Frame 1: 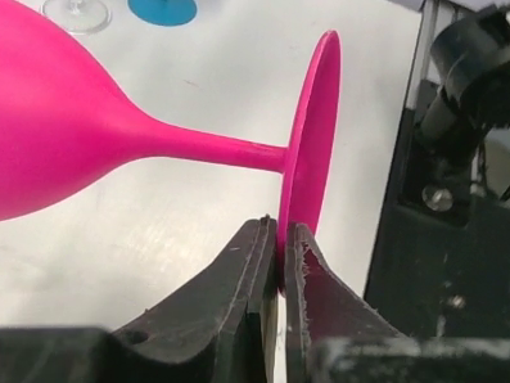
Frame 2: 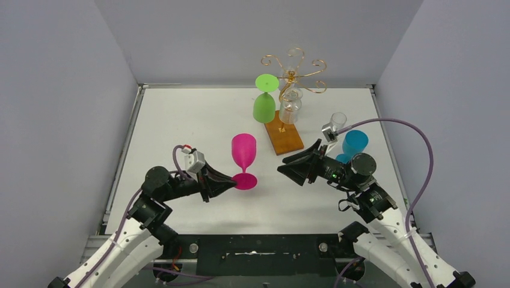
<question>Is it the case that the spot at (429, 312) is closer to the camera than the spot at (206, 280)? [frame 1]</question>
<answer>No</answer>
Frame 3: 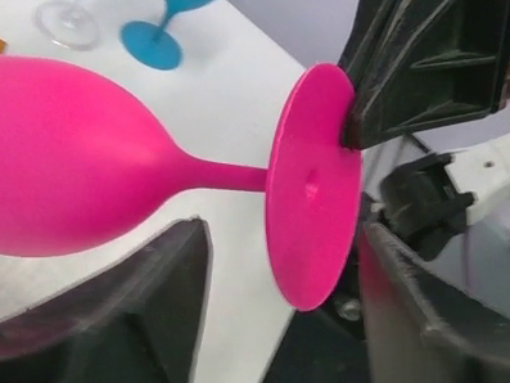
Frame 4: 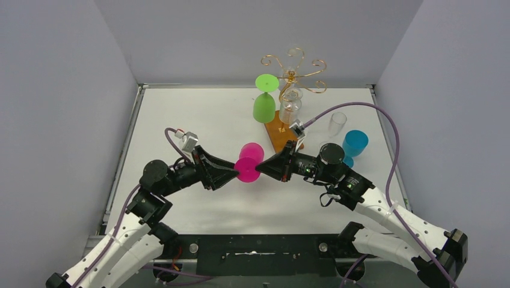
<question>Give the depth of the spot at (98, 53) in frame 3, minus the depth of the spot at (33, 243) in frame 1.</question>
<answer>6.8 inches</answer>
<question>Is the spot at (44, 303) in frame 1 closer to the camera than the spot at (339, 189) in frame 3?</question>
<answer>No</answer>
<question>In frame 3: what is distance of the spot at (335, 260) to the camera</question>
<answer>7.2 inches</answer>
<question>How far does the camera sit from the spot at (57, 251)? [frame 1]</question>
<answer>16.3 inches</answer>
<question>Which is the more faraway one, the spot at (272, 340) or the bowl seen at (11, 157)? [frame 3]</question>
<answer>The spot at (272, 340)</answer>
